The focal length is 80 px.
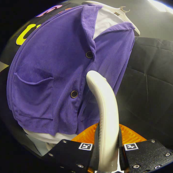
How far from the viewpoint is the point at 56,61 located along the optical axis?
0.16 m

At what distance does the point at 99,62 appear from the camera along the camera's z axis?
0.19 m

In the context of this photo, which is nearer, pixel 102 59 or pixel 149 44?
pixel 102 59

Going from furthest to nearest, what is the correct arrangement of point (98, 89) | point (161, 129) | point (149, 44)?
1. point (149, 44)
2. point (161, 129)
3. point (98, 89)

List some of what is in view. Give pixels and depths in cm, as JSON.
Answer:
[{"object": "steamer", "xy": [106, 113], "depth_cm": 10.6}, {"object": "purple jacket", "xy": [53, 79], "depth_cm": 16.7}]

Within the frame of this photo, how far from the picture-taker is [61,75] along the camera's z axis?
0.17 meters

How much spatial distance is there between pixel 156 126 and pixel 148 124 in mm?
73

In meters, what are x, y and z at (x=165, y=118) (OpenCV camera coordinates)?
(0.535, 0.261, 0.302)

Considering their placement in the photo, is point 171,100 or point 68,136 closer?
point 68,136

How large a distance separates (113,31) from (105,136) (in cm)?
27.1

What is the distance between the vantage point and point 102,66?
0.20m

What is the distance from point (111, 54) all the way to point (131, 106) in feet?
1.88

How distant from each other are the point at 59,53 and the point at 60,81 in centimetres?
6.8

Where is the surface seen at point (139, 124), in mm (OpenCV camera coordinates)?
(404, 352, 461)

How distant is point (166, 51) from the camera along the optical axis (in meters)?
0.38

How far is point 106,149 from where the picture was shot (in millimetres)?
68

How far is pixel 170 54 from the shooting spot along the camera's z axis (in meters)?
0.34

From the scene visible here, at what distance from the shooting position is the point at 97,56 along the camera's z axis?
0.19m
